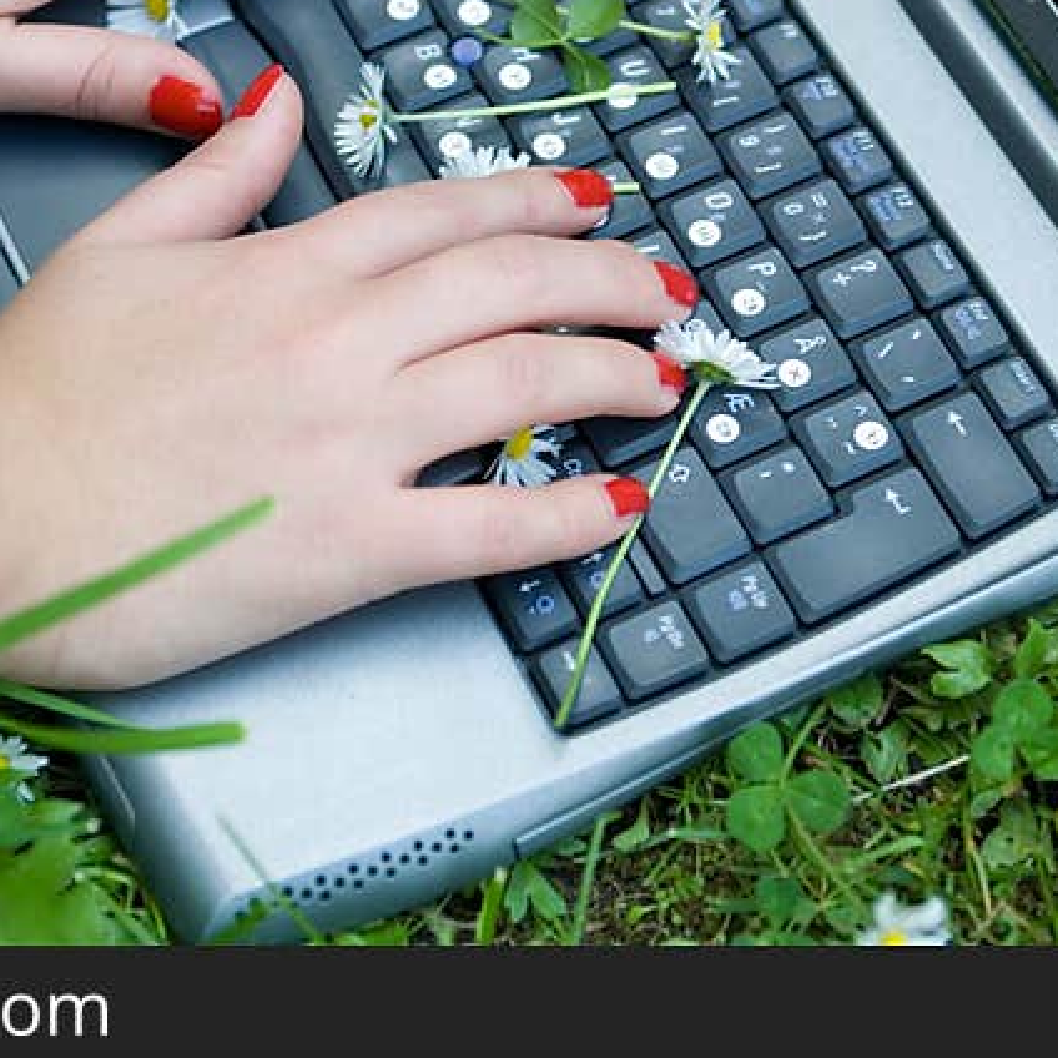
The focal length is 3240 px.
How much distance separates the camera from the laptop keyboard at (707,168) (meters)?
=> Looking through the camera, the laptop keyboard at (707,168) is about 0.791 m away.
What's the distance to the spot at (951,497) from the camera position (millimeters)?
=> The depth of the spot at (951,497) is 748 mm.
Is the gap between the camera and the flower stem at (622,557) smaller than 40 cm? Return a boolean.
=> False
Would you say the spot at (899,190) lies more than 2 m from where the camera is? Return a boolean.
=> False
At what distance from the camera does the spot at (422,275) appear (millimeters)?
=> The spot at (422,275) sits 762 mm from the camera.
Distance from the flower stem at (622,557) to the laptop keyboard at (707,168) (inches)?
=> The laptop keyboard at (707,168) and the flower stem at (622,557) are 4.1 in apart.
